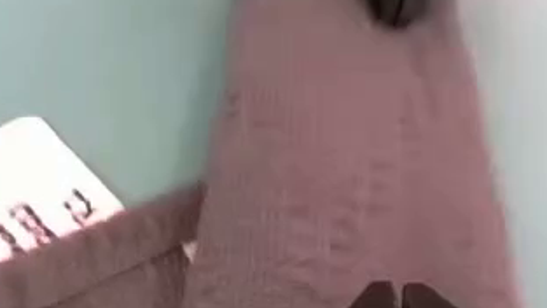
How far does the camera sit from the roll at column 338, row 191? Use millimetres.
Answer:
Looks like 167 millimetres.
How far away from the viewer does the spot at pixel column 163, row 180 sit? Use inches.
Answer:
7.7 inches.
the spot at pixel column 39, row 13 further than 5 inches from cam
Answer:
yes
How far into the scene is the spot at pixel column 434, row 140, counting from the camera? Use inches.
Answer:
7.4 inches, roughly.
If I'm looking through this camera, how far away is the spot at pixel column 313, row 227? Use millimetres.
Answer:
Roughly 160 millimetres from the viewpoint.
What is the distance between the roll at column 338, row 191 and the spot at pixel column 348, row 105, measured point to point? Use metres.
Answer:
They're about 0.034 metres apart.
